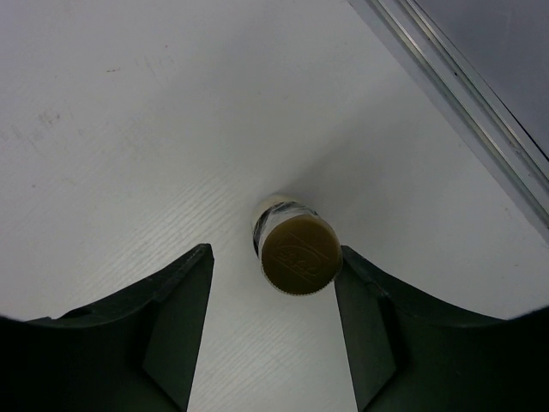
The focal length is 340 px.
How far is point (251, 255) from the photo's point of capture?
26.5cm

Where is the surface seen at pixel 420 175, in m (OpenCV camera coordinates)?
(0.119, -0.023, 0.268)

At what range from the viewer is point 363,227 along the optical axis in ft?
0.877

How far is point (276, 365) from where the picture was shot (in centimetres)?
26.8

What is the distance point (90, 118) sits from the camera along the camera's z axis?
0.258 m

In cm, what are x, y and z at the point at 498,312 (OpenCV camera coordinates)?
(18.6, 8.8, 27.3)

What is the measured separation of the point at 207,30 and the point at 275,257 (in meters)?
0.215

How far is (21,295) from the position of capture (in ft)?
0.851

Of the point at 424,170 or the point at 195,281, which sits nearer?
the point at 195,281

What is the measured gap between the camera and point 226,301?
0.869 ft

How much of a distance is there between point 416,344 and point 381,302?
0.022 m

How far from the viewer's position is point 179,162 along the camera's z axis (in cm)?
26.1

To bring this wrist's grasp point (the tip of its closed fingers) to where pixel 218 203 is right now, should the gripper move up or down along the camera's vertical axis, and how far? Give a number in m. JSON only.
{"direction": "up", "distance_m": 0.021}

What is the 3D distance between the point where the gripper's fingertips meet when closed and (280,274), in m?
0.033

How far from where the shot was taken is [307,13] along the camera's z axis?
262 millimetres

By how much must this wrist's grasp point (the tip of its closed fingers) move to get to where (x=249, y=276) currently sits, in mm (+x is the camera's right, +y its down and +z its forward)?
(-17, 36, 116)

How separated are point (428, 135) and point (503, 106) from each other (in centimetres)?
8.5

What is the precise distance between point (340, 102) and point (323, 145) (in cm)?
3.6

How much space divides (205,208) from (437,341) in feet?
0.736

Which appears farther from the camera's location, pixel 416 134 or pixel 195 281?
pixel 416 134

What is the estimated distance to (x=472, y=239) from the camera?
0.889ft

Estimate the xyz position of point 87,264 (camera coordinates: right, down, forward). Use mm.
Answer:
(-143, 47, 261)

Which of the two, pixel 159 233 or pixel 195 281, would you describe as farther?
pixel 159 233

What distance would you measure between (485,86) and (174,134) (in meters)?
0.266

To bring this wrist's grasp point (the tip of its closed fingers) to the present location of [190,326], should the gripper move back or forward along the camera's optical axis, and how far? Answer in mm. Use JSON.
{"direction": "back", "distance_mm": 36}
